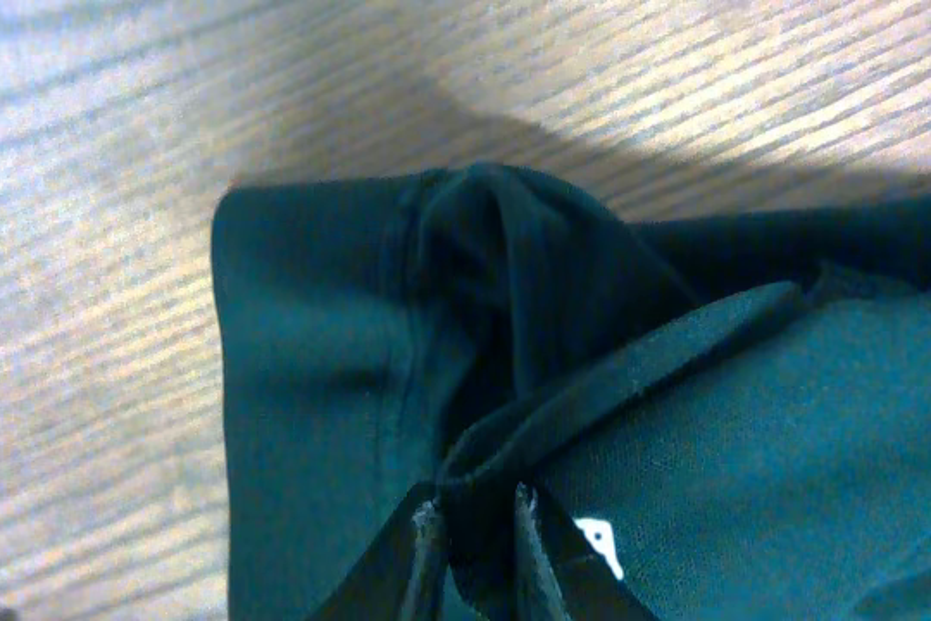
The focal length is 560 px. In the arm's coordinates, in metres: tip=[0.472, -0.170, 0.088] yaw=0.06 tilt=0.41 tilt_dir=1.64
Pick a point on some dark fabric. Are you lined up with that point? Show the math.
Dark fabric: at (562, 330)
Going straight down, the gripper lands at: (477, 410)
Error right in the picture ≈ 0.024 m
Error up in the picture ≈ 0.026 m
Picture right, in the arm's axes = (cos(yaw), sin(yaw)) = (cos(0.06), sin(0.06)) = (0.998, 0.060)
Picture up, in the arm's axes = (-sin(yaw), cos(yaw)) = (-0.060, 0.998)
Move = error right × picture right + error up × picture up = 0.024 × (0.998, 0.060) + 0.026 × (-0.060, 0.998) = (0.022, 0.027) m
Goal = tip + move = (0.472, -0.170) + (0.022, 0.027) = (0.494, -0.143) m
Length of the move = √(0.022² + 0.027²) = 0.035 m
Lined up (within 0.02 m)? 0.035 ≥ 0.02, so no
